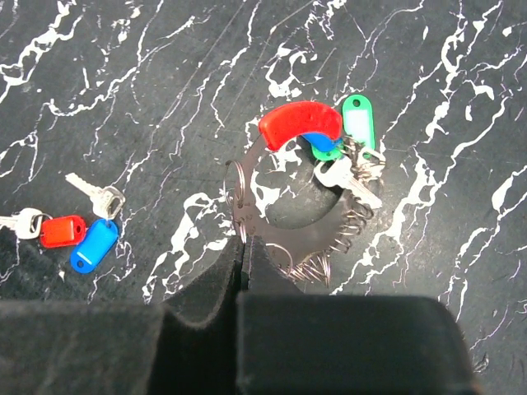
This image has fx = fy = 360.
Could you work out the distance between the loose keys at (100,197) and the blue tag at (93,245)?

About 3.8 cm.

Teleop here, how wide is the red tag at (62,231) so I can set the jaws?

About 2.2 cm.

How wide must the gripper open to fit around the blue tag at (93,245)?

About 2.1 cm.

Estimate the physical length of the blue tag at (93,245) from the picture.

About 5.1 cm.

I'm trying to figure out if the red cap or the green tag at (357,123) is closer to the camera. Which?

The red cap.

distance camera the blue tag at (93,245)

About 27.7 cm.

If I'm looking through this camera, how far away is the red tag at (62,231)?

About 27.3 cm.

